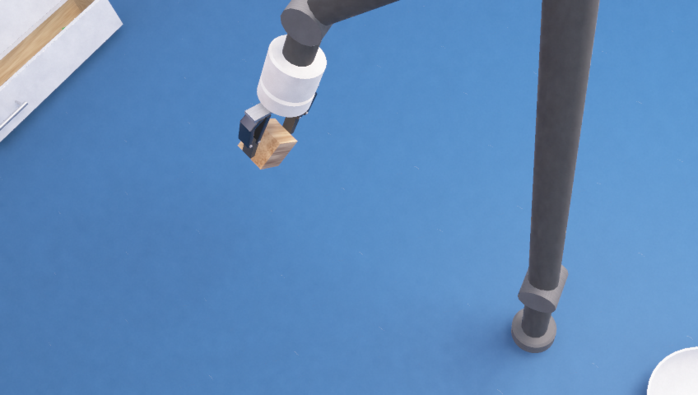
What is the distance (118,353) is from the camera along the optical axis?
3.673 feet

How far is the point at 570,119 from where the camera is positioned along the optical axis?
52.8 cm

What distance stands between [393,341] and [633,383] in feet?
1.267

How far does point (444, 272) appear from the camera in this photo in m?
1.090

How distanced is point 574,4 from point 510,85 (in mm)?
907

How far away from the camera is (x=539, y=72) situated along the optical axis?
1.663ft

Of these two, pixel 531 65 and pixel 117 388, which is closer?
pixel 117 388

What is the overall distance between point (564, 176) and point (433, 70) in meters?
0.821

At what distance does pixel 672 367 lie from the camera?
904 millimetres

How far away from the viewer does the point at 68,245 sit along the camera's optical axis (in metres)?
1.283

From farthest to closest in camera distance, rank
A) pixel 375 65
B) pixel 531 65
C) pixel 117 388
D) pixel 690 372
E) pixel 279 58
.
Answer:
pixel 375 65 > pixel 531 65 > pixel 117 388 > pixel 690 372 > pixel 279 58

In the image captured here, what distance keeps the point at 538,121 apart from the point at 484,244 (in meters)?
0.583

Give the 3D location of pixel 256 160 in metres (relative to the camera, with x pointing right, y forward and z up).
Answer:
(-0.135, 0.868, 0.054)

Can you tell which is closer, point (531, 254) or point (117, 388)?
point (531, 254)

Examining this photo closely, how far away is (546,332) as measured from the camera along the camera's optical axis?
37.90 inches

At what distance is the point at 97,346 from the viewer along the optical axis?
1.135 metres

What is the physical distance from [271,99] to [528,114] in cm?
68.9

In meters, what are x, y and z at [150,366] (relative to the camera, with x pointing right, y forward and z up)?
(-0.366, 1.093, -0.312)

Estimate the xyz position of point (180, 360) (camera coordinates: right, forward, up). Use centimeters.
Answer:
(-30.9, 109.0, -29.9)

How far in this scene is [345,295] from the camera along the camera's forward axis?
110.2 cm

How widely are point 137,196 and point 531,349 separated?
884 mm

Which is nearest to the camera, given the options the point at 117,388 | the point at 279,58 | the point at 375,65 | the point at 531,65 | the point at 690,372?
the point at 279,58
